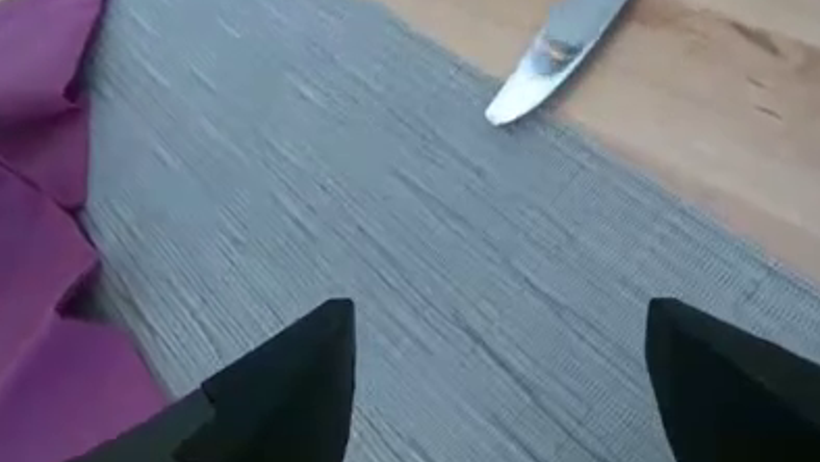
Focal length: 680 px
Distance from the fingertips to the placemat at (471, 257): 0.09 m.
